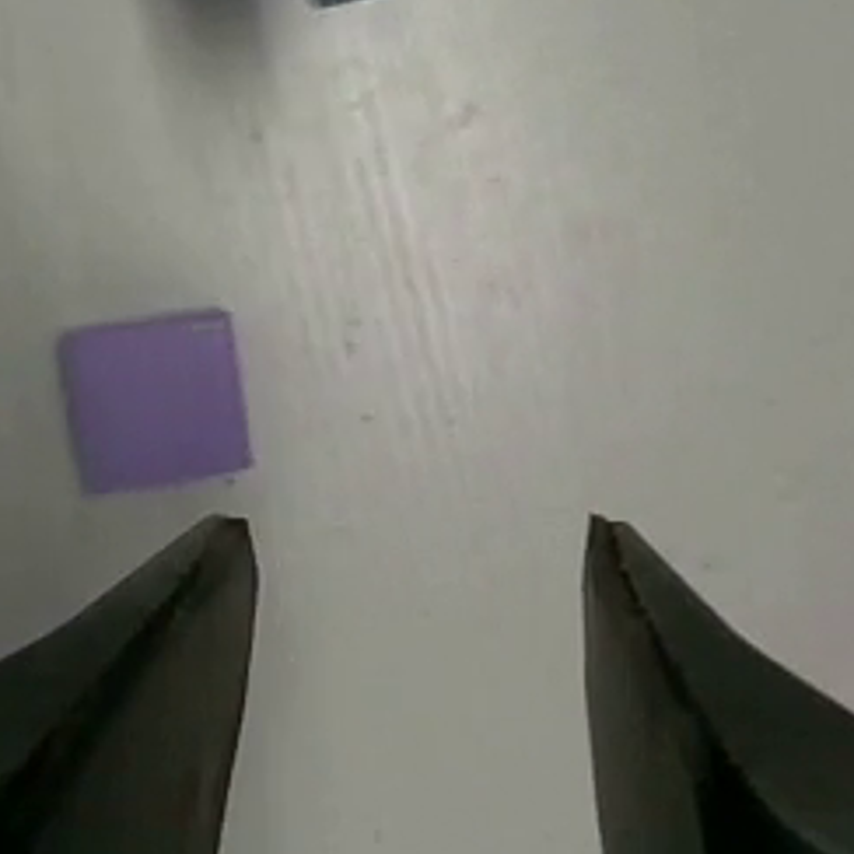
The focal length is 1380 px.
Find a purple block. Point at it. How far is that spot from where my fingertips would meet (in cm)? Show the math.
Where the fingertips would meet: pixel (415, 555), depth ≈ 14.9 cm
Purple block: pixel (159, 400), depth ≈ 24.8 cm
Forward = object depth - fingertip depth = 24.8 - 14.9 = 9.9 cm
Right of the fingertips ≈ -5.1 cm
Down from the fingertips ≈ -1.7 cm
Straight-line distance = sqrt(forward^2 + right^2 + down^2) = sqrt(9.9^2 + (-5.1)^2 + (-1.7)^2) = 11.3 cm
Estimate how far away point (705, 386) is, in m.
0.290
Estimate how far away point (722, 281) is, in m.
0.287
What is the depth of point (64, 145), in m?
0.251
